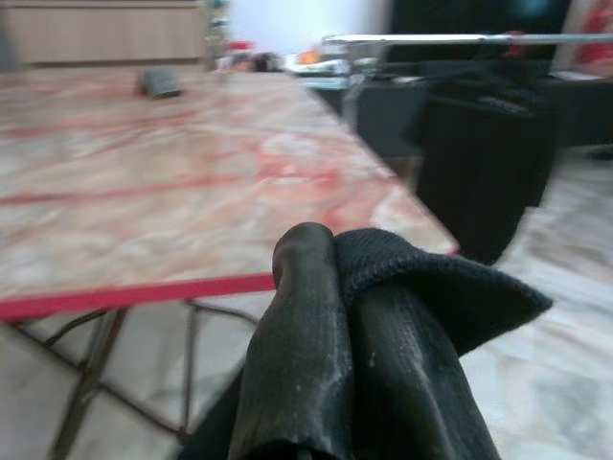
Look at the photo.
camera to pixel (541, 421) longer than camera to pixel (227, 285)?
Yes.

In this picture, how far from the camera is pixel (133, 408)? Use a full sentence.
The image puts pixel (133, 408) at a depth of 704 mm.

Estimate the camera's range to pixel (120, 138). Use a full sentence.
The distance from the camera to pixel (120, 138) is 454 mm.

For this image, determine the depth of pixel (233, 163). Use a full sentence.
From the viewpoint of this photo, pixel (233, 163) is 402 mm away.

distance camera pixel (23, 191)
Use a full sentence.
The range from the camera to pixel (23, 191) is 328 mm.

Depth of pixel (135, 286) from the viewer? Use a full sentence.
Seen from the camera, pixel (135, 286) lies at a depth of 233 mm.

